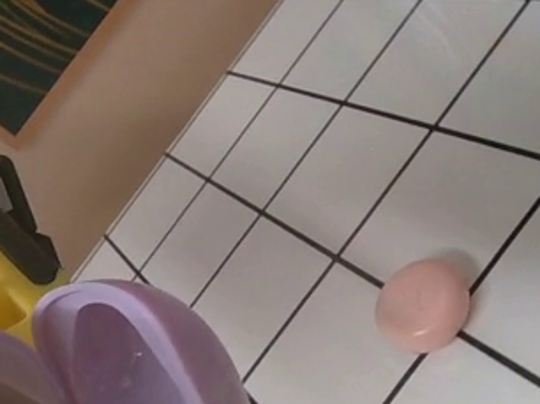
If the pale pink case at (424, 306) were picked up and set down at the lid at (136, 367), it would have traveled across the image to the left.
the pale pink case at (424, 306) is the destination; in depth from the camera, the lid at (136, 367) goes farther
